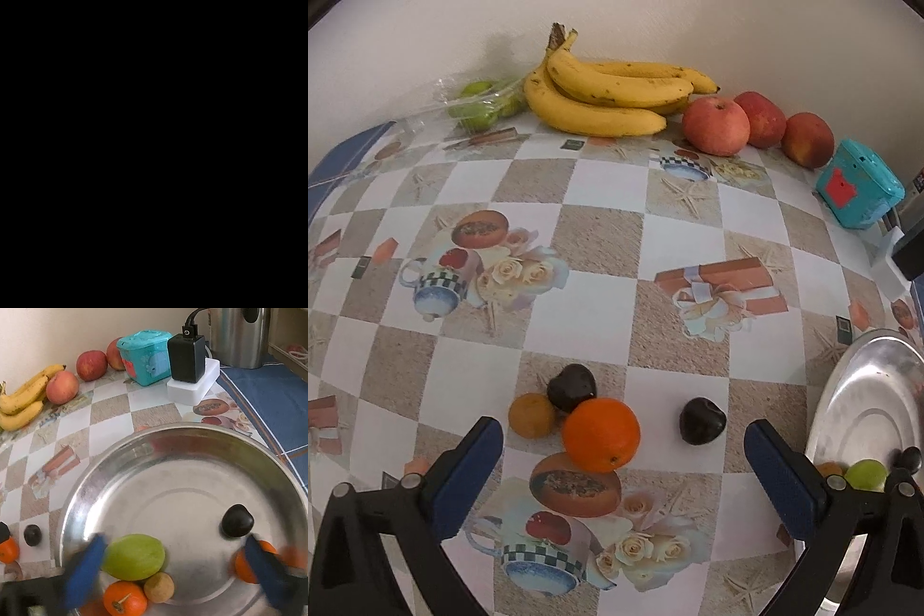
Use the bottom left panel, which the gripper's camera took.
Question: How far back from the lens is the green fruit seen at (133, 557), in cm? Number only.
Answer: 12

Question: So how far away from us is the small tan fruit seen at (159, 587) in this picture, in cm? Number only.
Answer: 11

Question: Depth check: is the point at (87, 413) in front of the point at (123, 589) from the camera's point of view? (Y/N)
Answer: N

Question: Could you estimate how far the metal bowl seen at (189, 435) is from the camera, in cm? Number only.
Answer: 19

Question: What's the distance to the dark plum seen at (237, 525) from the camera position, in cm? Number only.
Answer: 13

Question: What's the distance from my viewpoint to the point at (65, 352), in cm? Number only.
Answer: 37

